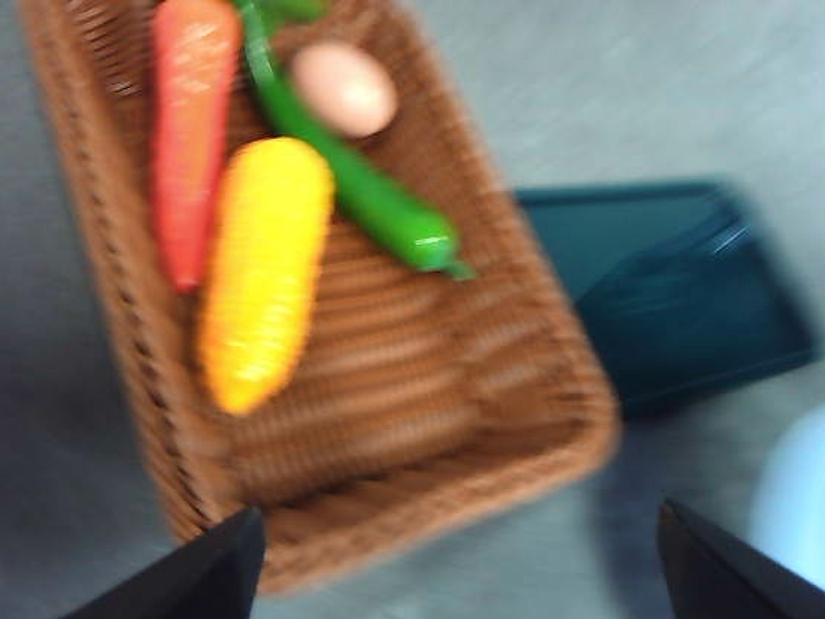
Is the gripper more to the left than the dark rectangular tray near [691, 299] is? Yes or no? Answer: Yes.
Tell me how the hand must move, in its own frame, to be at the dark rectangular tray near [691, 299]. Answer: Right: 0.159 m, down: 0.056 m, forward: 0.356 m.
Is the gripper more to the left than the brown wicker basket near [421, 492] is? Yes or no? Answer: No.
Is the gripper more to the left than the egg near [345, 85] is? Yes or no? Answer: No.
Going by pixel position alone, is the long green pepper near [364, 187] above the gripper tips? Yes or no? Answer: Yes.
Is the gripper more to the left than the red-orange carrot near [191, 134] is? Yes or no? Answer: No.
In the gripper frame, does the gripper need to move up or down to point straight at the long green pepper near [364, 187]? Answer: Up.
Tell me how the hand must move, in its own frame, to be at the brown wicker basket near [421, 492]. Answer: Left: 0.018 m, down: 0.076 m, forward: 0.133 m.
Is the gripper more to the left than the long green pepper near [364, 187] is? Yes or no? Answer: No.
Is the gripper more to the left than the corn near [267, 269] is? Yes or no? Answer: No.
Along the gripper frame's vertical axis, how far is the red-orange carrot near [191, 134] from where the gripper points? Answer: Up: 0.058 m.
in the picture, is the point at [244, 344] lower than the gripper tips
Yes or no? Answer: No.
